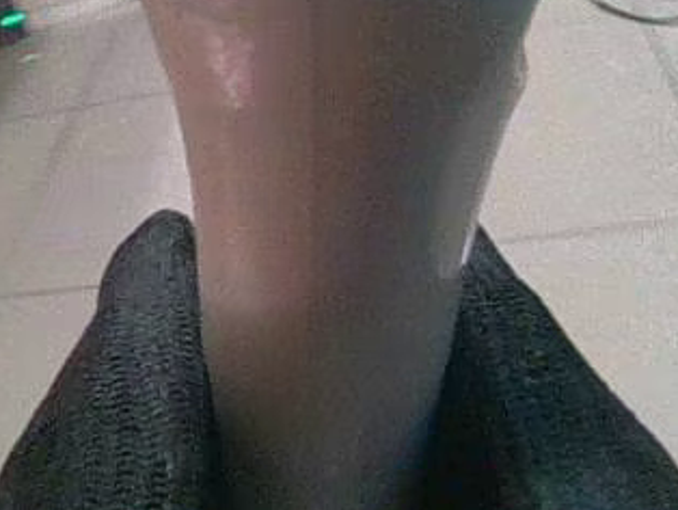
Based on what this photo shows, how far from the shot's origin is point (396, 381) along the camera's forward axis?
65 mm

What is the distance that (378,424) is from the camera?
6.7cm

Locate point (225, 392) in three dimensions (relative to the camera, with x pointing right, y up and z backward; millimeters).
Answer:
(-9, -10, -67)

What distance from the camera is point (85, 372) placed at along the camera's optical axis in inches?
2.54

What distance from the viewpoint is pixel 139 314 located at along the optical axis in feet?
0.222

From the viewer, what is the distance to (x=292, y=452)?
0.222 feet

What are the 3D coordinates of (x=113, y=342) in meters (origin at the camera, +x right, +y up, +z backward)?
(-0.017, -0.007, -0.066)

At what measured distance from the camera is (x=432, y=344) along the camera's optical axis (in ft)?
0.214

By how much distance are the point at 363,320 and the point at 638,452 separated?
0.022 m

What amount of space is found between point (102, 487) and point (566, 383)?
1.38 inches

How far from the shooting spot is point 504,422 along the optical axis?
0.067 metres

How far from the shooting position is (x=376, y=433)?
68mm

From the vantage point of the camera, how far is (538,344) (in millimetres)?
72

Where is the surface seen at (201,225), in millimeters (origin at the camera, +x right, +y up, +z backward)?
(-10, 2, -62)
